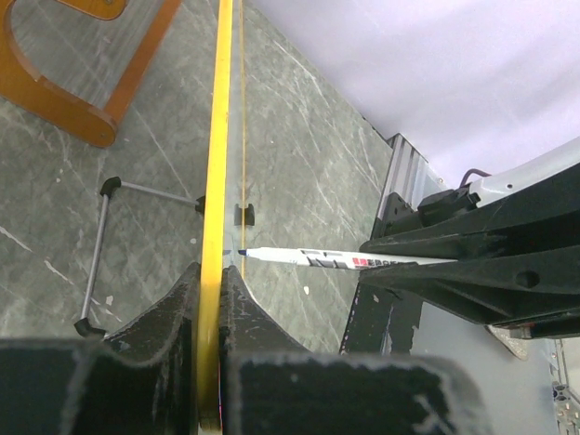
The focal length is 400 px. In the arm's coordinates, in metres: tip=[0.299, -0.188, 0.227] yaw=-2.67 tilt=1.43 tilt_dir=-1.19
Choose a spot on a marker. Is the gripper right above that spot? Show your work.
Marker: pixel (307, 257)
Spot straight below the gripper: (72, 365)
Offset right in the image ≈ 0.078 m
Offset up in the image ≈ 0.039 m
Image right, in the arm's axes = (cos(yaw), sin(yaw)) = (cos(-2.67), sin(-2.67)) = (-0.891, -0.454)
Image up, in the arm's axes = (-sin(yaw), cos(yaw)) = (0.454, -0.891)
Move = offset right · image right + offset up · image up = 0.078 · (-0.891, -0.454) + 0.039 · (0.454, -0.891) = (-0.052, -0.070) m
Target = tip + move = (0.299, -0.188) + (-0.052, -0.070) = (0.247, -0.258) m
Length of the move = √((-0.052)² + (-0.070)²) = 0.087 m
Lined up (within 0.02 m)? 0.087 ≥ 0.02, so no
